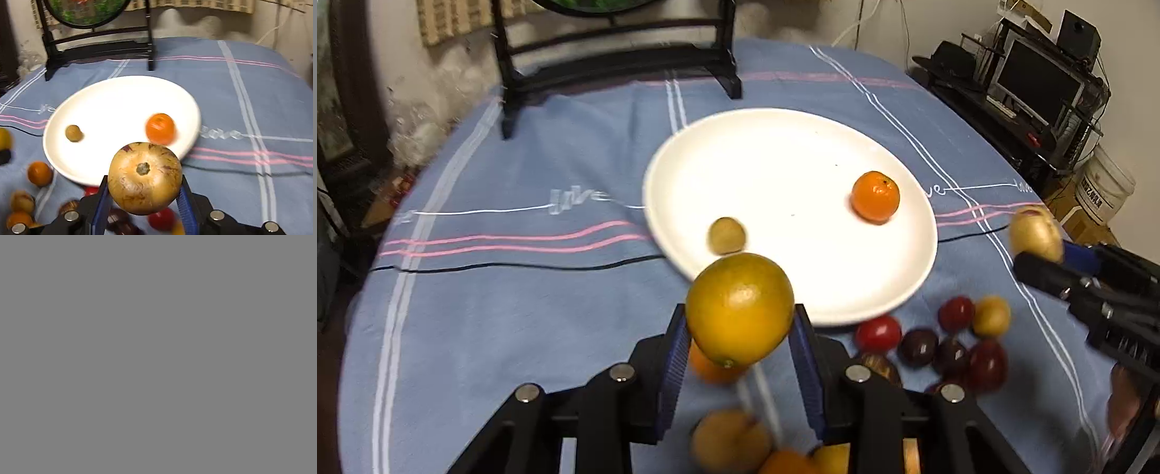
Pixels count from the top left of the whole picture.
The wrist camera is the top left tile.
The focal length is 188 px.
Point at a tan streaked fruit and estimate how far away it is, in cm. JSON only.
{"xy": [145, 177], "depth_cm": 9.9}
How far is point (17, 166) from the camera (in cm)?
27.8
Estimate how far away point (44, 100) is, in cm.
42.5
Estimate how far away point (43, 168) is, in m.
0.240
